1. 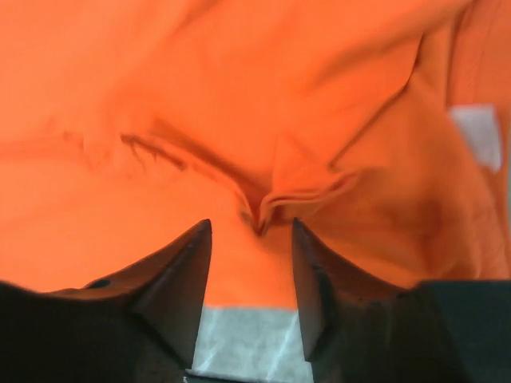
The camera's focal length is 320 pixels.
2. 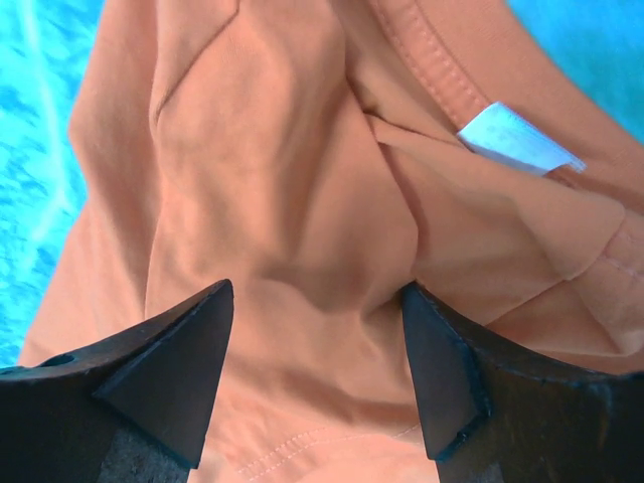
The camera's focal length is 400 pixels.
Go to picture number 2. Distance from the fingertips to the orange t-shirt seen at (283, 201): 0.035 m.
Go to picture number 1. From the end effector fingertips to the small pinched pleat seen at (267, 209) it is 0.032 m.
